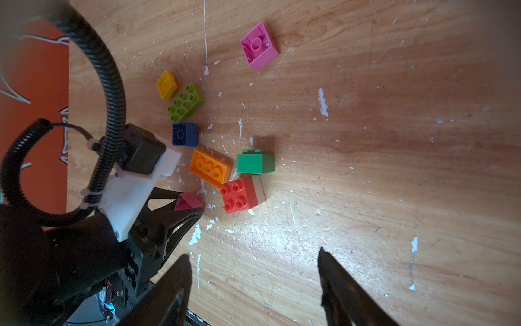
I'd like the real length of the green brick at (x=256, y=162), please.
approx. 1.6 inches
How much distance separates the camera from the green brick at (x=256, y=162)?
approx. 7.5 inches
